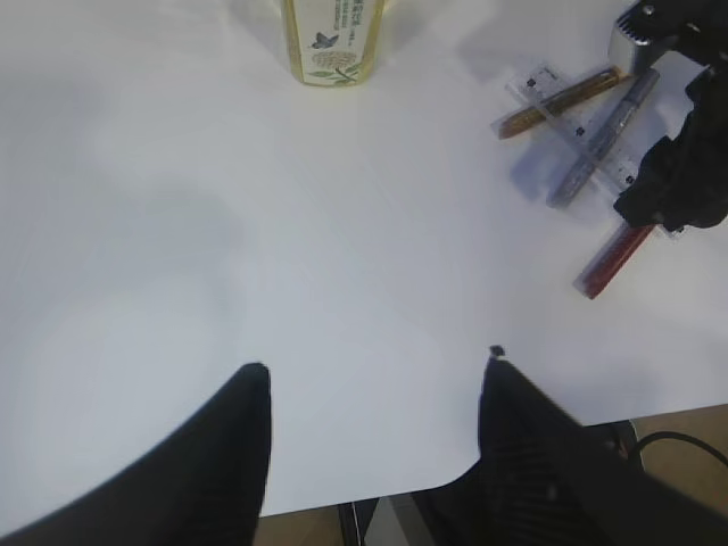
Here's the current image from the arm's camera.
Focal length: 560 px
Q1. What's the camera's distance to point 286,397? Roughly is fine.
A1. ~0.39 meters.

Q2. Looking at this photo, would you say point 225,436 is nearer to the camera than point 195,239?
A2. Yes.

Q3. What's the distance to point 338,287 from the camera position? Roughly is fine.
A3. ~0.40 meters.

Q4. What depth does the camera see point 633,336 at? Roughly is fine.
A4. ~0.41 meters.

